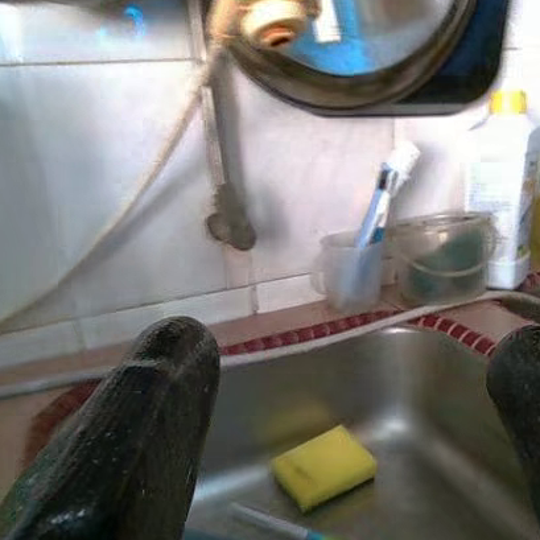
Q: Am I right that the yellow sponge at (330,465) is wider than 40 mm?
A: yes
Q: What's the span of the yellow sponge at (330,465) along its longest direction?
A: approximately 95 mm
